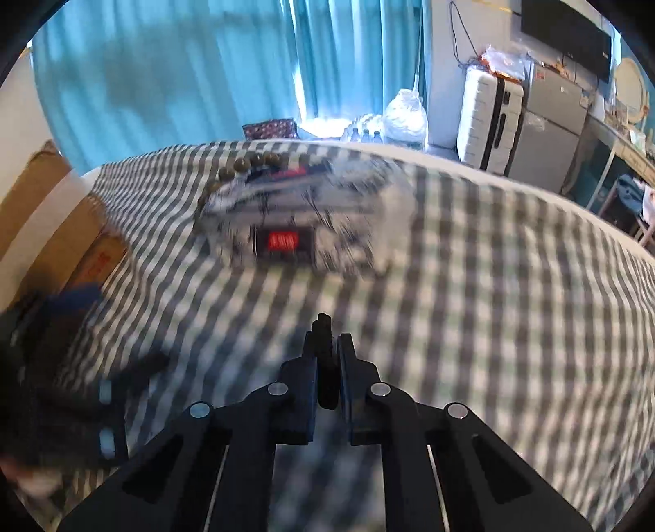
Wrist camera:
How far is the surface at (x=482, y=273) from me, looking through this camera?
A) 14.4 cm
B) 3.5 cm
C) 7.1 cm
A) 14.4 cm
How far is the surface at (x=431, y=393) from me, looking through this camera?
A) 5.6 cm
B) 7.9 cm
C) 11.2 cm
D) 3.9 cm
C) 11.2 cm
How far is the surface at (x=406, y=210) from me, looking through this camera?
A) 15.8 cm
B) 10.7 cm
A) 15.8 cm
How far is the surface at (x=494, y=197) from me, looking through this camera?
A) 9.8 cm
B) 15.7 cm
B) 15.7 cm
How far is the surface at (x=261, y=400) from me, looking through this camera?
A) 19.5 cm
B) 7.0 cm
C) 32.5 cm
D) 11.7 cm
B) 7.0 cm
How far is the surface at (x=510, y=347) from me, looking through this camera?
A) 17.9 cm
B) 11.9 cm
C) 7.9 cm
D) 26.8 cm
B) 11.9 cm
